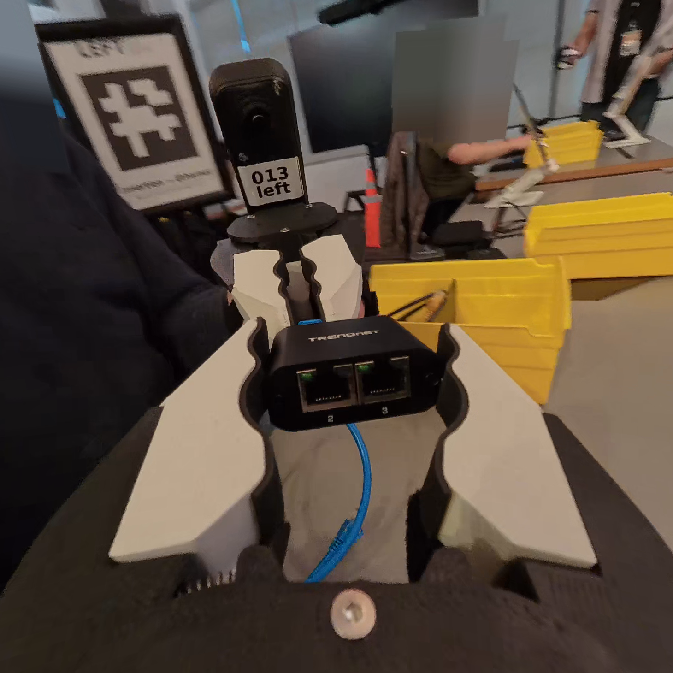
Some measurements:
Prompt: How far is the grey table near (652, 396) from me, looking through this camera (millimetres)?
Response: 376 millimetres.

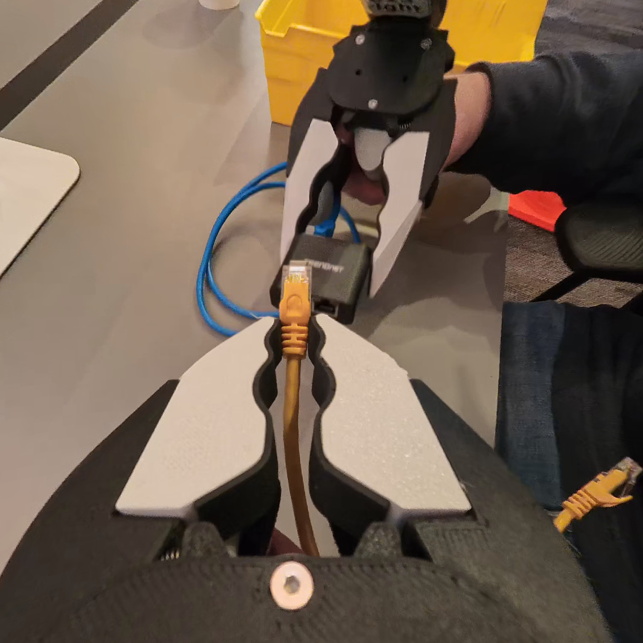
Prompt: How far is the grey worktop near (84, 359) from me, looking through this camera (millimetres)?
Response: 267 millimetres.

